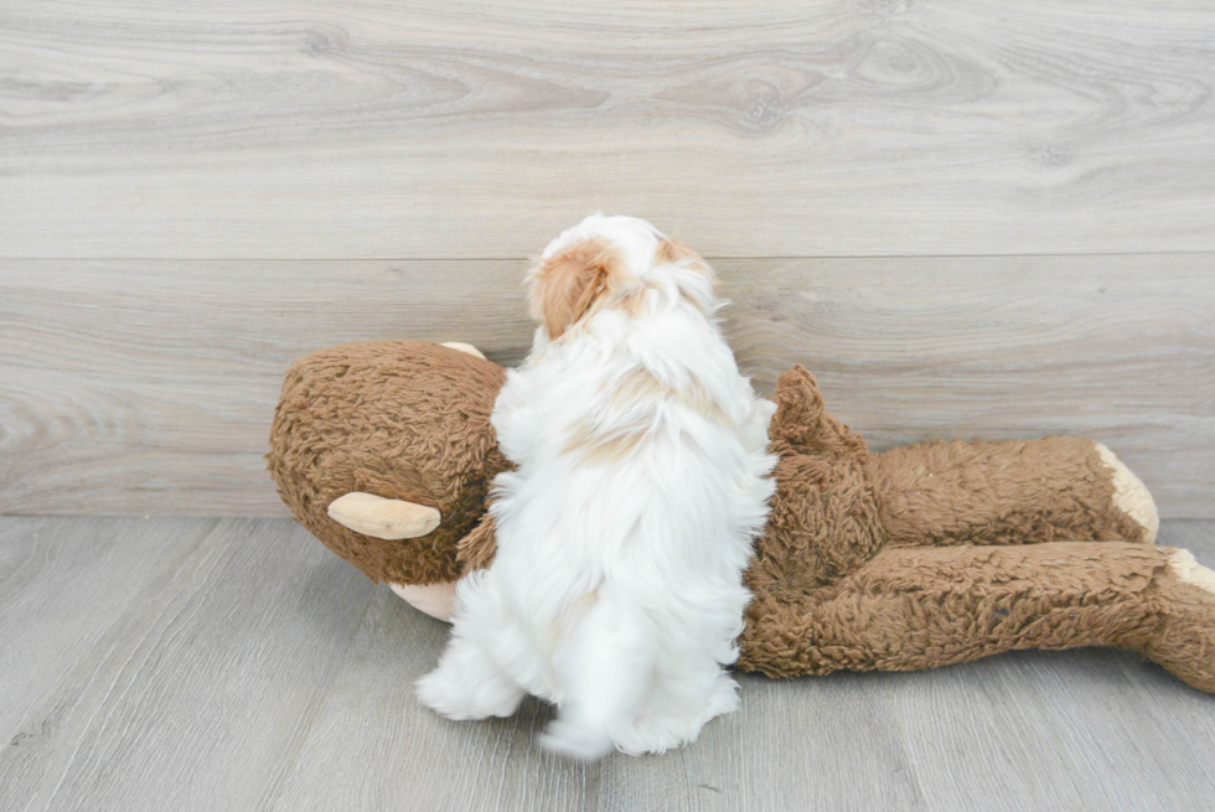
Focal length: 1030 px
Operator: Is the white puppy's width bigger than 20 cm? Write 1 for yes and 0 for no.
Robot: 0
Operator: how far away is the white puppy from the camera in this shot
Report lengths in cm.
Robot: Maybe 47.8 cm.
